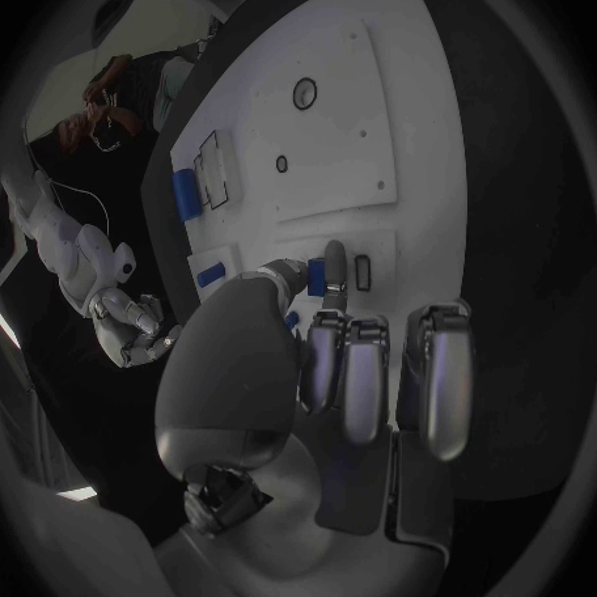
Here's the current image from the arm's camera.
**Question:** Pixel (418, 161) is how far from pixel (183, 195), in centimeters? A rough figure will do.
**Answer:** about 27 cm

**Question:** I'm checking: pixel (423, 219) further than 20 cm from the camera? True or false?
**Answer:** false

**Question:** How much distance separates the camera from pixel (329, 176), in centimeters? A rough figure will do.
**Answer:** about 12 cm

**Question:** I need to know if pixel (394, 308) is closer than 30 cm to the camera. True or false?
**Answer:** true

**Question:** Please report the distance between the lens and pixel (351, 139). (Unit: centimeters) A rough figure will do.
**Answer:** about 10 cm

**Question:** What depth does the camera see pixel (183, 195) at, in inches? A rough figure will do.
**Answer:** about 8 in

